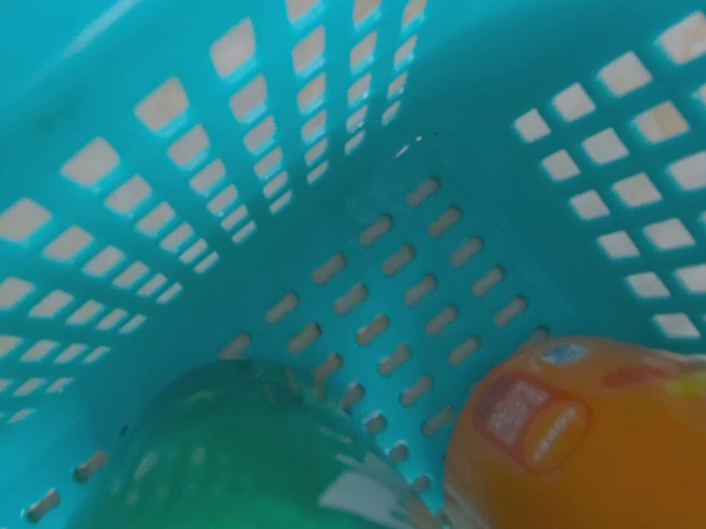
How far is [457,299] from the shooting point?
16.2 centimetres

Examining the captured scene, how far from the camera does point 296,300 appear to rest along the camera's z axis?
6.08 inches

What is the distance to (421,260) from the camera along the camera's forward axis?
0.522ft

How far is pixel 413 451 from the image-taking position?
16.1 centimetres

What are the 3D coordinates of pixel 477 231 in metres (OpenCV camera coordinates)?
(0.029, -0.008, 0.161)

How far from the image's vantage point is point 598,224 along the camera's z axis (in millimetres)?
152

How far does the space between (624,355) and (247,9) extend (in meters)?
0.10

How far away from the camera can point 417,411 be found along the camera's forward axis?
0.529ft

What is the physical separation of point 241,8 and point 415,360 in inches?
4.40

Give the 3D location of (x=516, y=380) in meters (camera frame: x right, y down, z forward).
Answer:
(0.034, 0.023, 0.147)

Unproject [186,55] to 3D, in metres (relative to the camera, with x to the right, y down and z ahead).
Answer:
(-0.018, -0.021, 0.062)

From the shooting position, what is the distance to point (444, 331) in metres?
0.16

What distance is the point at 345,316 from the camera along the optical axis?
0.511 ft

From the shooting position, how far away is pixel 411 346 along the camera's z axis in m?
0.16
